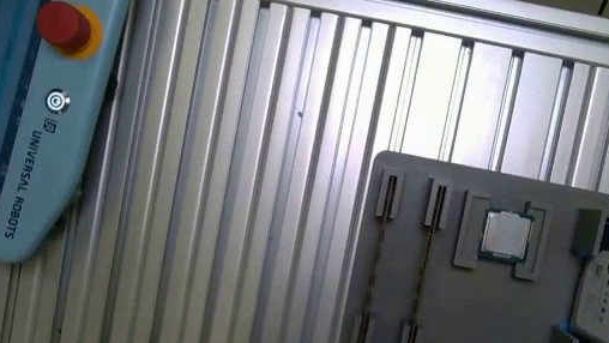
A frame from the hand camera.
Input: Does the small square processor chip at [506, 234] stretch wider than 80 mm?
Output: No.
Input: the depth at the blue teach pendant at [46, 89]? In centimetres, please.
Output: 33 cm.
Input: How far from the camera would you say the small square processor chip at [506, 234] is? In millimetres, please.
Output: 348 mm.
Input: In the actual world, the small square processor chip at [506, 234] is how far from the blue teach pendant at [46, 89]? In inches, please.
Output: 14 in.
